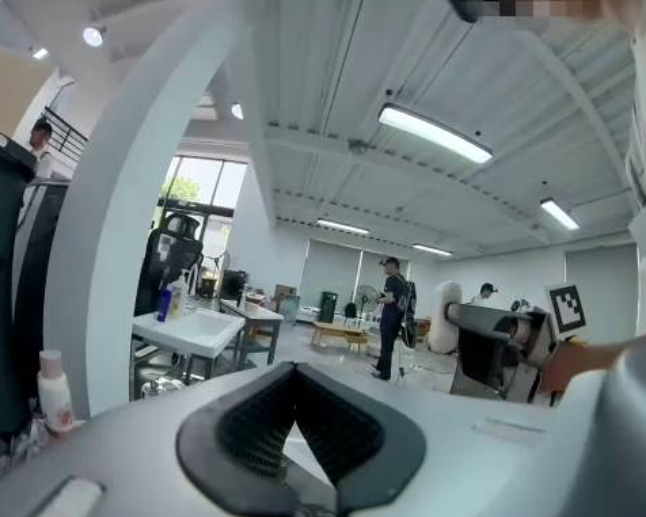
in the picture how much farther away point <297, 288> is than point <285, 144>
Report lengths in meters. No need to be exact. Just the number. 2.7
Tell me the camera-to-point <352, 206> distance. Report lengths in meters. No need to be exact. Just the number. 4.0
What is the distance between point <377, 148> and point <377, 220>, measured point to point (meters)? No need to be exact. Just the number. 2.1
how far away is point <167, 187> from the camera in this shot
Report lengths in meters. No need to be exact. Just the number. 4.7
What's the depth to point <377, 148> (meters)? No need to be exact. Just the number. 2.3
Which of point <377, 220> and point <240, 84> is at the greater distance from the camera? point <377, 220>
